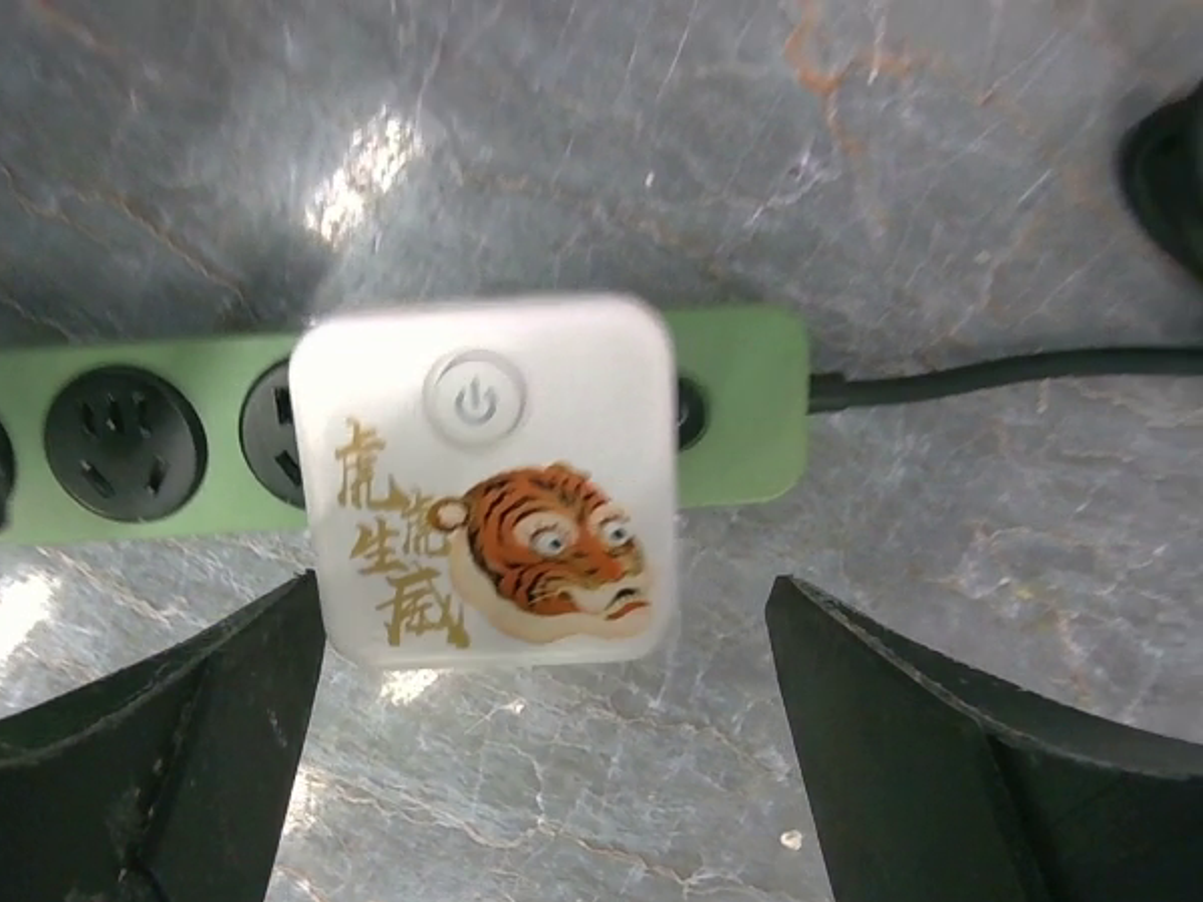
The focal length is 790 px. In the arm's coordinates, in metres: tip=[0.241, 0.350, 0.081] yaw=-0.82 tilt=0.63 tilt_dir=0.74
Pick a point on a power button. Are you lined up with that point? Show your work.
Power button: pixel (472, 386)
Where the gripper would land, going straight down: (546, 593)
Error right in the image ~ -0.010 m
Error up in the image ~ 0.042 m
Image right, in the arm's axes = (cos(yaw), sin(yaw)) = (cos(-0.82), sin(-0.82)) = (0.682, -0.731)
Image up, in the arm's axes = (-sin(yaw), cos(yaw)) = (0.731, 0.682)
Move = error right * image right + error up * image up = -0.010 * (0.682, -0.731) + 0.042 * (0.731, 0.682) = (0.024, 0.036) m
Target = tip + move = (0.241, 0.350) + (0.024, 0.036) = (0.265, 0.386) m
Length of the move = sqrt(0.024**2 + 0.036**2) = 0.043 m
Lined up (within 0.02 m)? 0.043 >= 0.02, so no
